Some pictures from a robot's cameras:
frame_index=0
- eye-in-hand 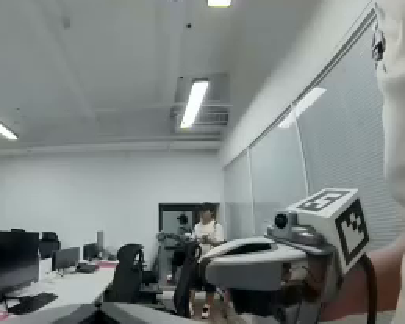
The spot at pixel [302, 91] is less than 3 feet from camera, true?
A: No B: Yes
A: No
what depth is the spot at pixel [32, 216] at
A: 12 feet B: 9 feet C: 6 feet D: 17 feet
A: 12 feet
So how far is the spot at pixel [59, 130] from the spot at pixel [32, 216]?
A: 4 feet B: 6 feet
B: 6 feet
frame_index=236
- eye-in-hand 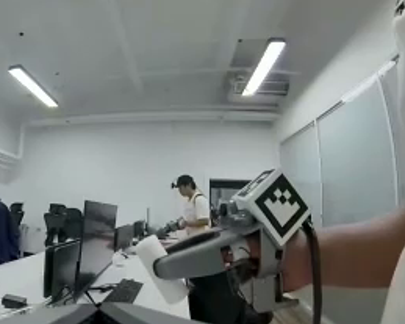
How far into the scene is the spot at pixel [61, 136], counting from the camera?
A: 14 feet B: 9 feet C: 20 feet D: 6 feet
A: 14 feet
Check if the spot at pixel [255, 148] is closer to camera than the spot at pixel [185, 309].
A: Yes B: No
B: No
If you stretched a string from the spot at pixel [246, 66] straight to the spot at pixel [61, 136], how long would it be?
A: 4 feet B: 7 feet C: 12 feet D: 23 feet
C: 12 feet
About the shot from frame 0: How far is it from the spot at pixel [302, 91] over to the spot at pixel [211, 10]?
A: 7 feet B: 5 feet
B: 5 feet
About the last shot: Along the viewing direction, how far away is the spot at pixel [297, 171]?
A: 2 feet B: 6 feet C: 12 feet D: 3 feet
C: 12 feet
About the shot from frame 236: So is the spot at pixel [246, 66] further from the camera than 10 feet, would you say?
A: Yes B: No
A: Yes
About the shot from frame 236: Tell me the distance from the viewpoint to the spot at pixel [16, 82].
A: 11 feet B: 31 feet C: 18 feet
A: 11 feet
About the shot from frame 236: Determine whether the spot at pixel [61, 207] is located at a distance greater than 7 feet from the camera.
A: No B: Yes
B: Yes
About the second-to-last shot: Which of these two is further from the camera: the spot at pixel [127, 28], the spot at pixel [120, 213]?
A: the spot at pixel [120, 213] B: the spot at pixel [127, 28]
A: the spot at pixel [120, 213]
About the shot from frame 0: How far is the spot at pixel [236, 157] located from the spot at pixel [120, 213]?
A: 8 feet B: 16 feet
A: 8 feet
